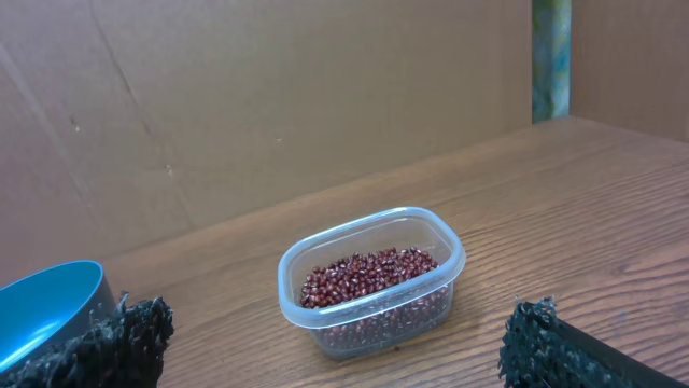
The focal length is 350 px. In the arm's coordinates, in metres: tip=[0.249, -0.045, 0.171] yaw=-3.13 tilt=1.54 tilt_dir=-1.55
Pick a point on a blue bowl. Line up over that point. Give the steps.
Blue bowl: pixel (48, 302)
Going straight down, the gripper lands: below the image
Gap right in the image ≈ -0.359 m
Gap up in the image ≈ 0.211 m
Image right, in the arm's axes = (cos(yaw), sin(yaw)) = (cos(-3.13), sin(-3.13)) = (-1.000, -0.012)
Image up, in the arm's axes = (-sin(yaw), cos(yaw)) = (0.012, -1.000)
Move = gap right × image right + gap up × image up = -0.359 × (-1.000, -0.012) + 0.211 × (0.012, -1.000) = (0.362, -0.207) m
Goal = tip + move = (0.249, -0.045) + (0.362, -0.207) = (0.611, -0.252) m
Length of the move = √(0.362² + (-0.207)²) = 0.417 m
Lined up before moving (within 0.02 m)? 0.417 ≥ 0.02, so no
